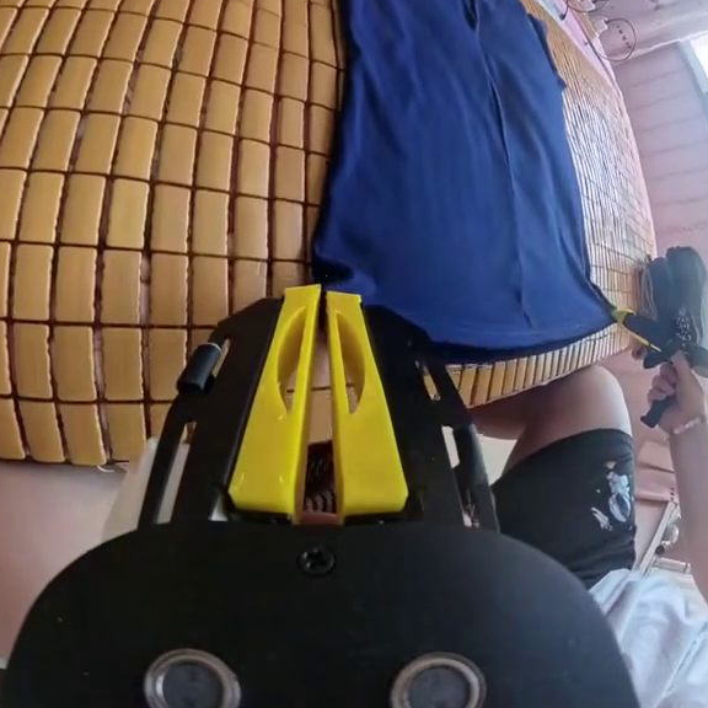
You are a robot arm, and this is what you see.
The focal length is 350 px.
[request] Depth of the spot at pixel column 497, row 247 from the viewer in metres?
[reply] 0.344 meters
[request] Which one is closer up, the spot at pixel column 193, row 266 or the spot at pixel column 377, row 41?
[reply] the spot at pixel column 193, row 266
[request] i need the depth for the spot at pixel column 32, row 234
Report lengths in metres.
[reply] 0.132 meters
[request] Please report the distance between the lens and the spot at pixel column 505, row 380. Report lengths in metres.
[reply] 0.373 meters
